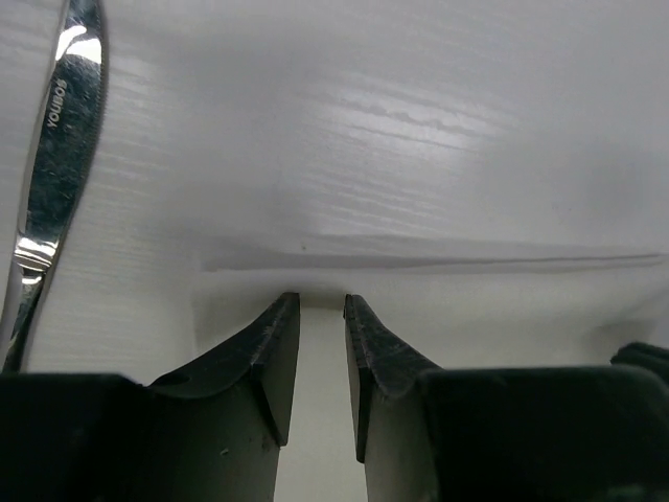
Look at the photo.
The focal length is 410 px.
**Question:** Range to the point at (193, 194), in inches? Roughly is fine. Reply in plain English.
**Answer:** Measured from the camera, the point at (193, 194) is 6 in away.

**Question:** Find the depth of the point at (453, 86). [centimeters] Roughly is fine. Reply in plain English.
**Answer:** The camera sees the point at (453, 86) at a depth of 16 cm.

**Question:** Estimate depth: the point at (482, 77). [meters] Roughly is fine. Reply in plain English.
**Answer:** Relative to the camera, the point at (482, 77) sits at a depth of 0.16 m.

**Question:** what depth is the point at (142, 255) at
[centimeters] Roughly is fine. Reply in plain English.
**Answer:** The point at (142, 255) is at a depth of 15 cm.

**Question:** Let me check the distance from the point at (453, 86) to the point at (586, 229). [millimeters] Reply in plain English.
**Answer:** Measured in 3D, the distance from the point at (453, 86) to the point at (586, 229) is 103 mm.

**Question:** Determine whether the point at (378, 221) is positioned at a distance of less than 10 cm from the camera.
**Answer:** Nope

